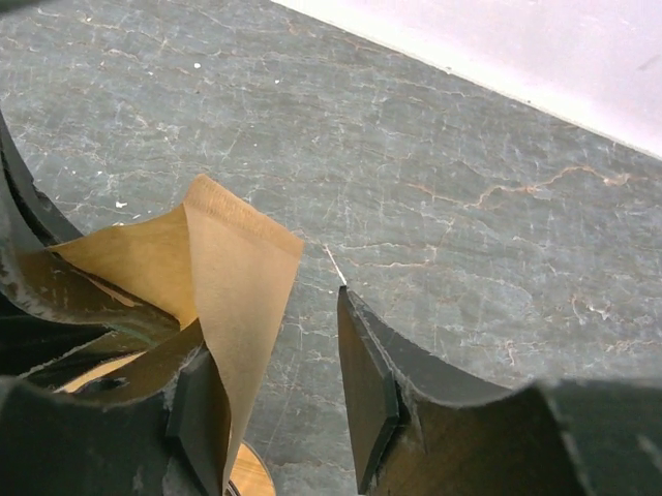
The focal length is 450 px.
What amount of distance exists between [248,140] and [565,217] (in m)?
0.351

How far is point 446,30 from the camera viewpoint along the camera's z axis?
1.820 feet

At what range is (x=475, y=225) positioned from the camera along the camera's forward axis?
479 millimetres

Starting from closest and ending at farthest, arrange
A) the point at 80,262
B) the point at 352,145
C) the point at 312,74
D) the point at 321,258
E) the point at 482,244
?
the point at 80,262 < the point at 321,258 < the point at 482,244 < the point at 352,145 < the point at 312,74

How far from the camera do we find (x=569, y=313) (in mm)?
451

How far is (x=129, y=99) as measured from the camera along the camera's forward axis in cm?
48.9

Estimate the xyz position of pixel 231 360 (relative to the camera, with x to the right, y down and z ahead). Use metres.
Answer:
(-0.026, 0.029, 0.113)

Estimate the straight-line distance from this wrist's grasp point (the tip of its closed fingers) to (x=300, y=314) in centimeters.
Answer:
26.6

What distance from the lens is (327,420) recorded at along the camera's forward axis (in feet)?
1.234

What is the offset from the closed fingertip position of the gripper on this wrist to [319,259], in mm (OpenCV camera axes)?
(2, -6, 288)

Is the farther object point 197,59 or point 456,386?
point 197,59

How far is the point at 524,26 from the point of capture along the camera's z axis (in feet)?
1.689

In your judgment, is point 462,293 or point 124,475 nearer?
point 124,475

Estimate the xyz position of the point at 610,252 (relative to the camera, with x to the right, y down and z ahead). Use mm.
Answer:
(289, 5, 487)

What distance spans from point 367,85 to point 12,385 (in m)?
0.555

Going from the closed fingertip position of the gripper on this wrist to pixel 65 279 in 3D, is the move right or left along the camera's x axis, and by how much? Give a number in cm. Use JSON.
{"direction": "left", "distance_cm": 5.2}

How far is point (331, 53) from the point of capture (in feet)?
1.830

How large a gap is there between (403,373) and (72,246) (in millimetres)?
95

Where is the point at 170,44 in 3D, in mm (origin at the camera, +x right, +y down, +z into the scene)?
(-197, -249, 530)

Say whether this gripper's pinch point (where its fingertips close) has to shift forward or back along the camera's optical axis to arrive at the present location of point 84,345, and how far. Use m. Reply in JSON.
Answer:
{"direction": "back", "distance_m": 0.022}

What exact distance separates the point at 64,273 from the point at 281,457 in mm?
302

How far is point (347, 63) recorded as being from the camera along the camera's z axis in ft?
1.815

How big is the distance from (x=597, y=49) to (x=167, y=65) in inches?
18.96

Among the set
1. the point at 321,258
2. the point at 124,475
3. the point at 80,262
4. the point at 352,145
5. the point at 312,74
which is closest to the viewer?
the point at 124,475

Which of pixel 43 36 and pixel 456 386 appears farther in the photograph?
pixel 43 36

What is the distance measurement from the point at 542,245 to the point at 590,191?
9.9 cm

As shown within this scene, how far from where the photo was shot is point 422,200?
48.3cm
